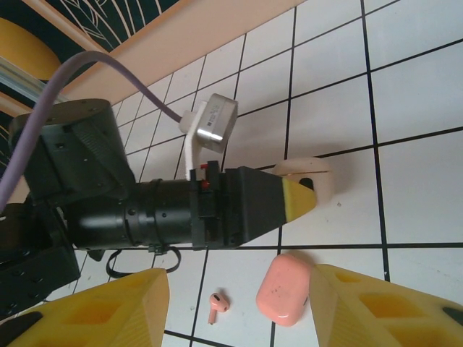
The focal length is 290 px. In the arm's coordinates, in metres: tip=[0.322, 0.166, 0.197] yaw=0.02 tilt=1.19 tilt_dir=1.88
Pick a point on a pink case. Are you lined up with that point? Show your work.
Pink case: at (284, 298)
Spot straight below the gripper: (381, 337)
Offset right in the picture ≈ -0.066 m
Offset up in the picture ≈ 0.033 m
Picture right, in the arm's axes = (cos(yaw), sin(yaw)) = (cos(0.02), sin(0.02)) = (1.000, 0.020)
Picture up, in the arm's axes = (-sin(yaw), cos(yaw)) = (-0.020, 1.000)
Move = offset right * picture right + offset up * picture up = -0.066 * (1.000, 0.020) + 0.033 * (-0.020, 1.000) = (-0.067, 0.032) m
New position = tip + move = (0.322, 0.166) + (-0.067, 0.032) = (0.255, 0.198) m
Distance to move = sqrt((-0.067)^2 + 0.032^2) = 0.074 m
Lined up (within 0.02 m)? 0.074 >= 0.02, so no
